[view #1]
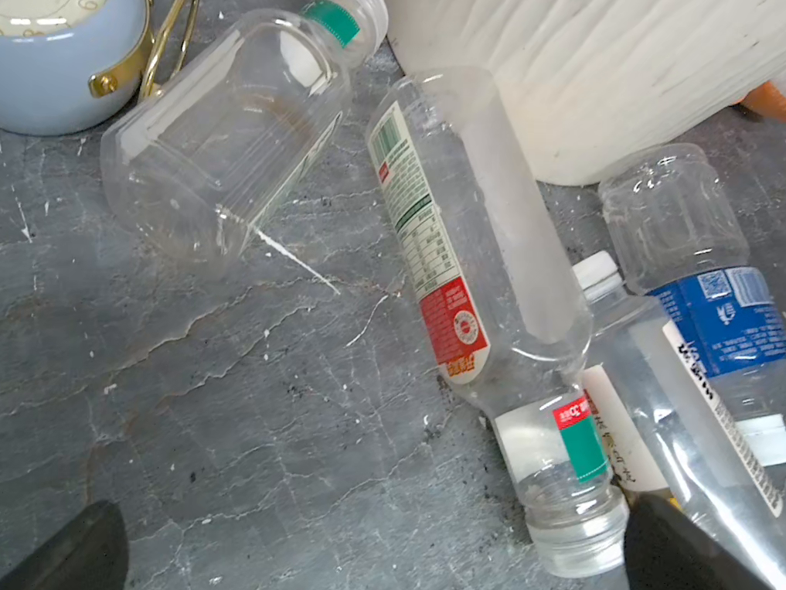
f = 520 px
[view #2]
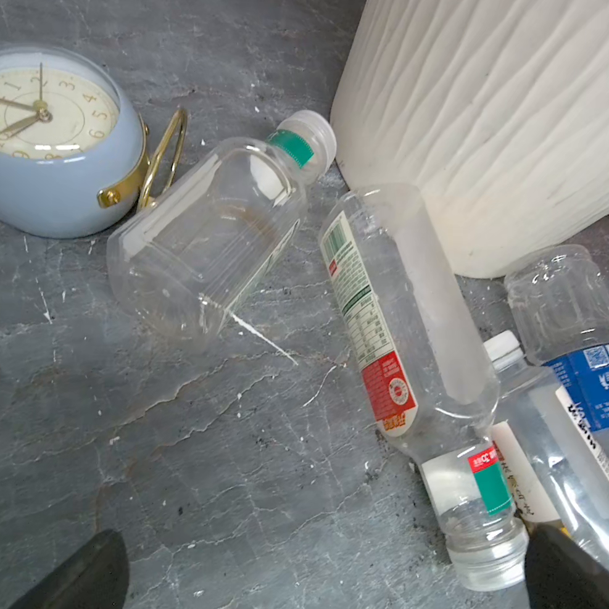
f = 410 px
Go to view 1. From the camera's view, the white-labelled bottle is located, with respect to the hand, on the left.
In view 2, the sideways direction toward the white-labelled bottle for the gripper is left.
